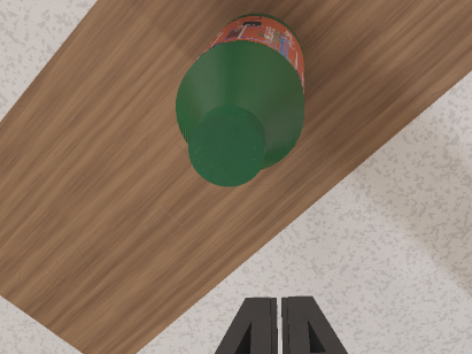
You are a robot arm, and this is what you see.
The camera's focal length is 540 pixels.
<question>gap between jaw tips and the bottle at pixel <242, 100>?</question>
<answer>14.2 cm</answer>
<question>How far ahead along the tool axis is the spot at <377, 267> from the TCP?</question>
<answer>23.8 cm</answer>
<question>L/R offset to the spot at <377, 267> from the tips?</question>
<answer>Right by 8.4 cm</answer>
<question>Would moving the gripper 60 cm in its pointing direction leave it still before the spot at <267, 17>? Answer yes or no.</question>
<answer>No</answer>
